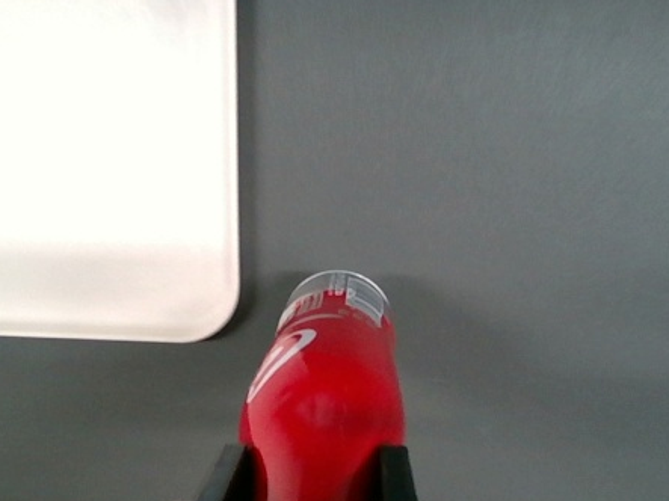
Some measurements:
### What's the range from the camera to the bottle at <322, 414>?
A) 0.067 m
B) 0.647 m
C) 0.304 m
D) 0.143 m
D

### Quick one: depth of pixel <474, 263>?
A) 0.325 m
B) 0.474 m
A

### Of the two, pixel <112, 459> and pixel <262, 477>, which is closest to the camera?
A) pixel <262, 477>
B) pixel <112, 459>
A

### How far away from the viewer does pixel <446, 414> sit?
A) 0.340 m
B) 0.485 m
A

